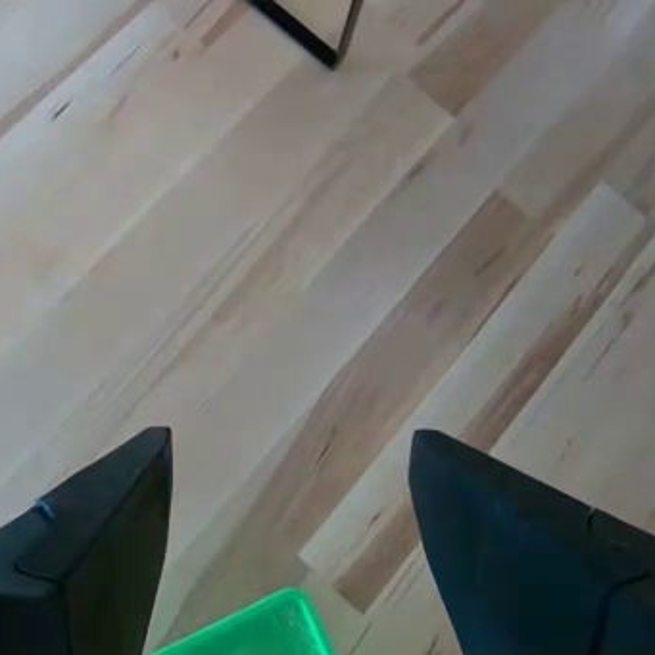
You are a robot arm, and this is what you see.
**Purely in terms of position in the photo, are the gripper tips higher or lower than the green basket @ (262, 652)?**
The gripper tips are higher in the photo.

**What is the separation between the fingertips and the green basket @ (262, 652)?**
The green basket @ (262, 652) is 23.3 cm away.

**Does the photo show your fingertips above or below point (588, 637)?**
In the photo, the fingertips are above point (588, 637).

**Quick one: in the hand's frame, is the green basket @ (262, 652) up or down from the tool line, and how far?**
The gripper should go 18.7 cm down.

